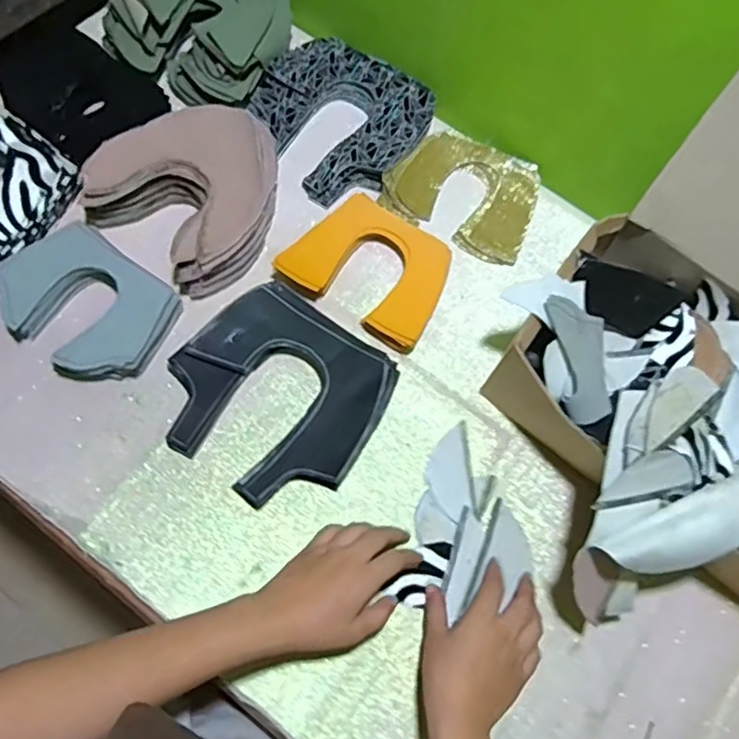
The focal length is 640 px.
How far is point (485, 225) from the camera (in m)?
0.698
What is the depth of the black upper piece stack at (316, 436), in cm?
60.0
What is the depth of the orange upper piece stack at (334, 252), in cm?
66.3
